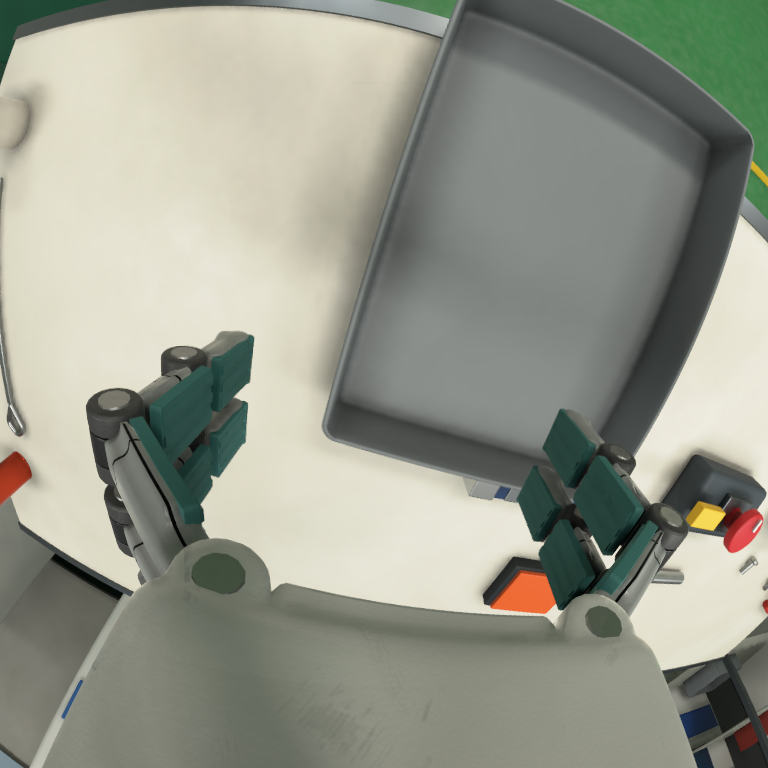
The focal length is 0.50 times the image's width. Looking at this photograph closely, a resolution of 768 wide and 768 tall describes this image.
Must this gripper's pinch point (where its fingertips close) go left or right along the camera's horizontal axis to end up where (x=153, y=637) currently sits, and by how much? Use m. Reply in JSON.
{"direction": "left", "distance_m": 0.033}

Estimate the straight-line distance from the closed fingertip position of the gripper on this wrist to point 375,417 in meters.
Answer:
0.232

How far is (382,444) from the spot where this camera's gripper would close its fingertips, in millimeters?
194

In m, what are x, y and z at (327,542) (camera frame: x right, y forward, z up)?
(-0.075, 0.478, -0.211)

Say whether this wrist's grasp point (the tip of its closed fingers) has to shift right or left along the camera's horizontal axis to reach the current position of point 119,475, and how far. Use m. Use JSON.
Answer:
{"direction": "left", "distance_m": 0.059}

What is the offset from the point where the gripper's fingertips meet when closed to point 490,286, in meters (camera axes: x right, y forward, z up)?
(0.091, 0.187, 0.106)

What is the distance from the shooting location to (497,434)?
15.56 inches

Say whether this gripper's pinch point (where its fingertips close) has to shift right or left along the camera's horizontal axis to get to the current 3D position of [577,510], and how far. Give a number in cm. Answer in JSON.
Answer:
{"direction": "right", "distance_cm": 6.6}

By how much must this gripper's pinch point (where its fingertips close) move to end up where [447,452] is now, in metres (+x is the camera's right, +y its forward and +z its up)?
(0.055, 0.211, -0.049)

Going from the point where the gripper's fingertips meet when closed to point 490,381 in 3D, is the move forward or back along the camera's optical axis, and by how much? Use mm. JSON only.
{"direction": "forward", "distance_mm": 224}

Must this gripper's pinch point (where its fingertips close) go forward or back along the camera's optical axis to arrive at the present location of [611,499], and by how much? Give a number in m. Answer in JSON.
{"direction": "back", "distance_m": 0.052}

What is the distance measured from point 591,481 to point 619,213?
12.29 inches

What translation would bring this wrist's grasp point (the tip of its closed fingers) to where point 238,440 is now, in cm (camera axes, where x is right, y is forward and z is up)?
(-6.3, -0.4, -0.6)

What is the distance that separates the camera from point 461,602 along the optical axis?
52.2cm

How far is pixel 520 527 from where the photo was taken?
455 millimetres

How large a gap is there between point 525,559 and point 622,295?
0.367 metres

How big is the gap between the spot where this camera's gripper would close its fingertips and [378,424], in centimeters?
22.2

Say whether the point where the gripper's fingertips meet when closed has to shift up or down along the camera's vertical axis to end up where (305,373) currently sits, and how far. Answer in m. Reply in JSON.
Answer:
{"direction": "up", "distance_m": 0.027}

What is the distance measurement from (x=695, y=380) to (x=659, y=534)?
427 millimetres

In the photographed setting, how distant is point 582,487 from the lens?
114 millimetres
